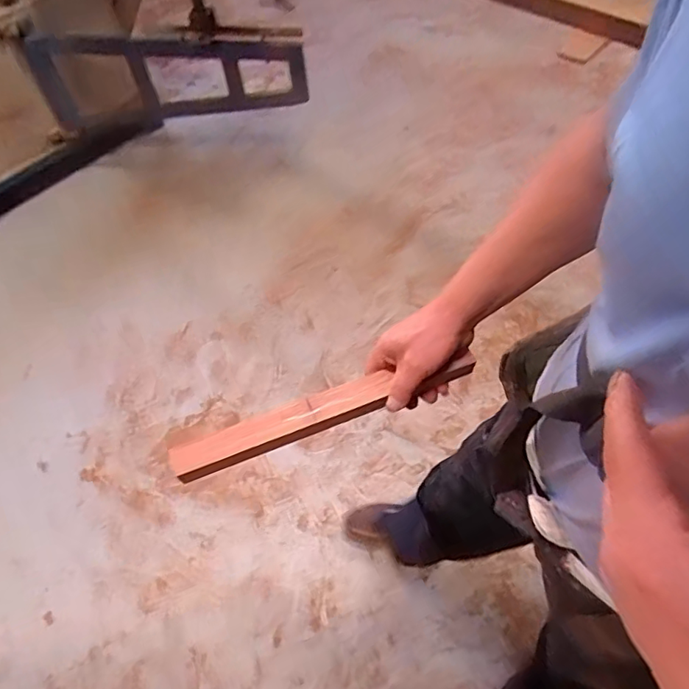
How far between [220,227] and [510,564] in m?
1.41

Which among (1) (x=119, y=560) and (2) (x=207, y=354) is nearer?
(1) (x=119, y=560)

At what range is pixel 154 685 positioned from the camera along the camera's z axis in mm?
1132

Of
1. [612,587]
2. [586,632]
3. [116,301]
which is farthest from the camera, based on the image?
[116,301]

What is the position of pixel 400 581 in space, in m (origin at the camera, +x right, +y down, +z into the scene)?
(0.126, 0.536, 1.224)

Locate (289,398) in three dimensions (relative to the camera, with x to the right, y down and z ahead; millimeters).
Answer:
(-153, 151, 1505)

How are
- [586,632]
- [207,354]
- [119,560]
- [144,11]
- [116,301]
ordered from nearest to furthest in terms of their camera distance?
[586,632] → [119,560] → [207,354] → [116,301] → [144,11]

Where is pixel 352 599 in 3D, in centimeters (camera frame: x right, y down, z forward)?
(1.9, 56.8, 120.3)

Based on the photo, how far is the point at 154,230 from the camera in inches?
74.77

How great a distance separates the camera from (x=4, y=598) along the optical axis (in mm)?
1226

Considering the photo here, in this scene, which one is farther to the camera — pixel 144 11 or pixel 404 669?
pixel 144 11

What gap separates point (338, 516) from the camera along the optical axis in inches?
51.34

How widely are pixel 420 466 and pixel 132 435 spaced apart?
0.76 m

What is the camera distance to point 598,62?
193.2 centimetres

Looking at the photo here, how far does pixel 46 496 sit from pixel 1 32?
134.4cm

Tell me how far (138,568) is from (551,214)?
1191mm

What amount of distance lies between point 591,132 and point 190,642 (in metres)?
2.01

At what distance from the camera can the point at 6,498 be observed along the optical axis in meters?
1.41

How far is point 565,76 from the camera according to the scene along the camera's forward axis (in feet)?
6.49

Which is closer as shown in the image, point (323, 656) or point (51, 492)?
point (323, 656)

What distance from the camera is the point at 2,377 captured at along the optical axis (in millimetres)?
1680

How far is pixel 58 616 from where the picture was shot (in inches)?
47.24

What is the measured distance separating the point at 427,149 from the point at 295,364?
3.374ft
